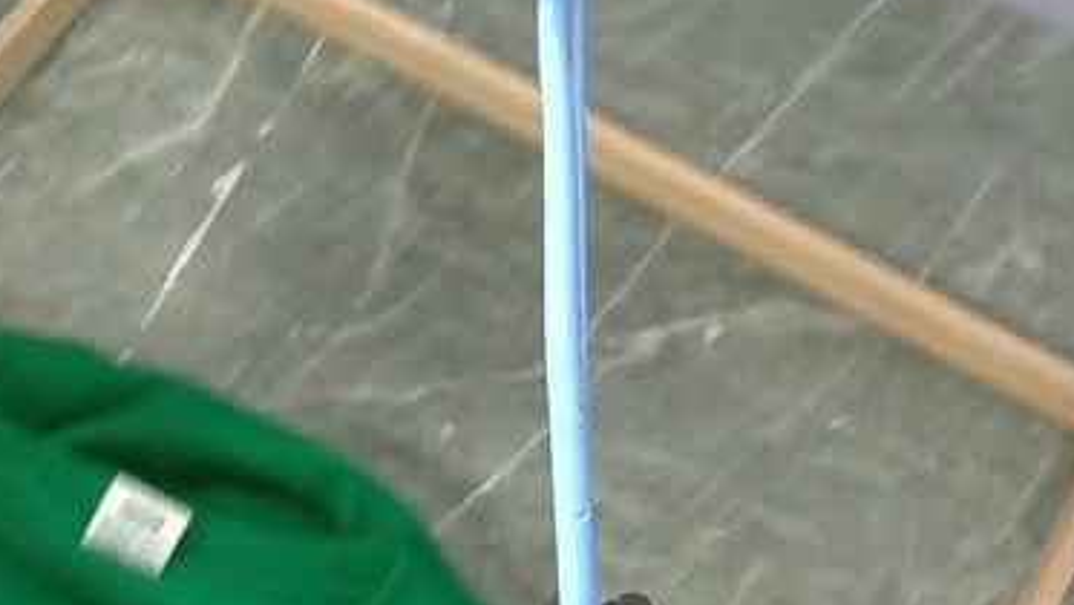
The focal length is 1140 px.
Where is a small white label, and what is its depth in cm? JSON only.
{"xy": [136, 525], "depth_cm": 47.6}
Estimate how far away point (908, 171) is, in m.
0.603
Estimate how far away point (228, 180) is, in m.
0.584
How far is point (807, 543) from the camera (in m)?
0.546
